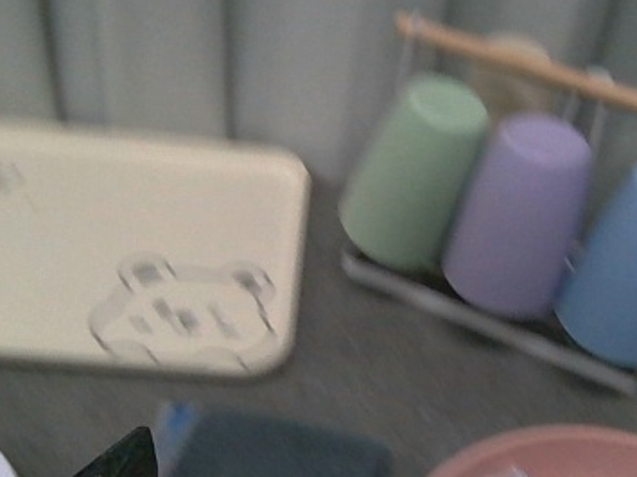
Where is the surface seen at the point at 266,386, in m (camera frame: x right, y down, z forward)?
(-0.032, 0.093, 0.447)

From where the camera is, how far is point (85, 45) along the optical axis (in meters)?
0.621

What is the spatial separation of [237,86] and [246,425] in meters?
0.339

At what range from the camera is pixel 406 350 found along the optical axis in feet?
1.591

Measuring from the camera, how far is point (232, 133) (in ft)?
2.194

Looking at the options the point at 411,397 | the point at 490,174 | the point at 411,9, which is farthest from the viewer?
the point at 411,9

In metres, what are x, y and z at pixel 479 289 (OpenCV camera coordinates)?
(0.101, 0.032, 0.442)

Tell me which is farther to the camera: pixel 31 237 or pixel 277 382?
pixel 31 237

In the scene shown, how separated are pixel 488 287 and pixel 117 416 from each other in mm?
235

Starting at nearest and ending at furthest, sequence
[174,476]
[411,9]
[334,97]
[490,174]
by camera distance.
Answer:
[174,476]
[490,174]
[411,9]
[334,97]

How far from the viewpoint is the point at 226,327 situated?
484mm

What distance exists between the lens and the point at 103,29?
0.587 m

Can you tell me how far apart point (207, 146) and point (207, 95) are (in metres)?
0.049

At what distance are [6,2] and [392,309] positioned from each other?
380mm

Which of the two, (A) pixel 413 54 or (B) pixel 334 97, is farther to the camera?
(B) pixel 334 97

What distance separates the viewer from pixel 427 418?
436 millimetres

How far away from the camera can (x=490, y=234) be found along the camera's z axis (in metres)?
0.422

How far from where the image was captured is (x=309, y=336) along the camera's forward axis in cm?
48.9

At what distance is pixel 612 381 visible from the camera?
467 millimetres

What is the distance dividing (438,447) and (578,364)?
0.417 feet

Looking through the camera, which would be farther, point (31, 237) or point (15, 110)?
point (15, 110)

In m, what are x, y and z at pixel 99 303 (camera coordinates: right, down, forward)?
(-0.147, 0.045, 0.494)

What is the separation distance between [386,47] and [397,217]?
18.5 centimetres
